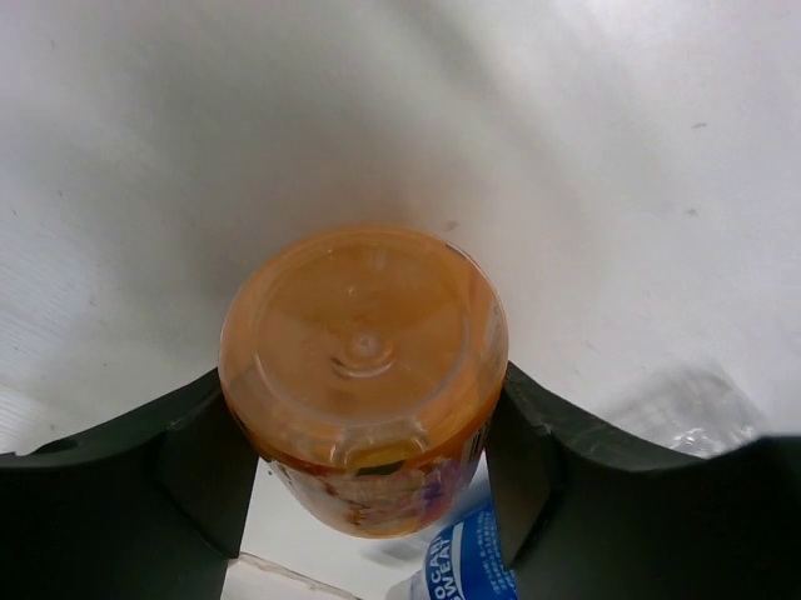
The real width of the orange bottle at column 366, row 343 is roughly 6.1 cm.
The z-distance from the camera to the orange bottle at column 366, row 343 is 10.8 cm.
